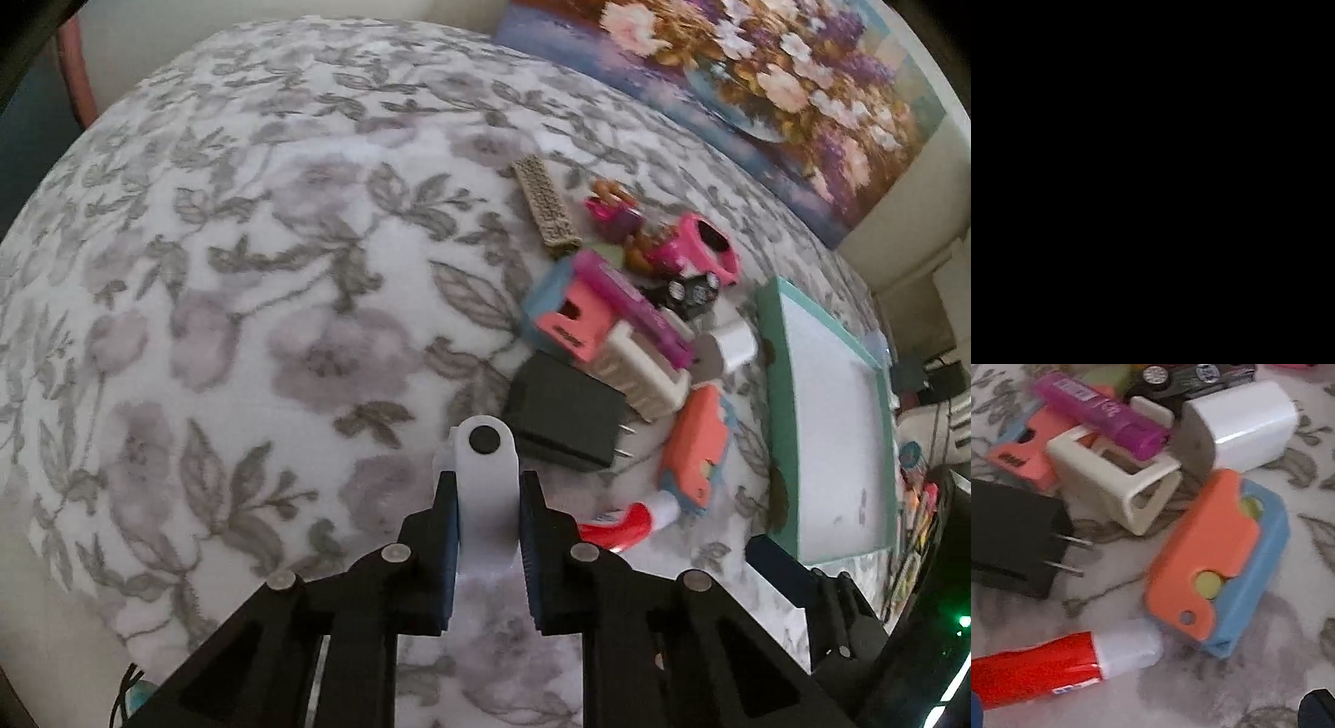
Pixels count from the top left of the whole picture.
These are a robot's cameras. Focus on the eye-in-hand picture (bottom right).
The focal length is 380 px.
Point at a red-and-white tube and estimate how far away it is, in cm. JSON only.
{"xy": [1057, 665], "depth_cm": 12.9}
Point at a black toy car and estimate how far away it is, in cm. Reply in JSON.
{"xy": [1199, 375], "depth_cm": 16.3}
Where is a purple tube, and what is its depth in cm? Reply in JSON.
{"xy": [1100, 406], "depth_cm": 15.5}
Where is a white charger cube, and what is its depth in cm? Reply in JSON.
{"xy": [1242, 428], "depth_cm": 13.6}
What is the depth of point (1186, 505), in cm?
16.8
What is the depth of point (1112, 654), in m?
0.132
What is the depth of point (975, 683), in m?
0.126
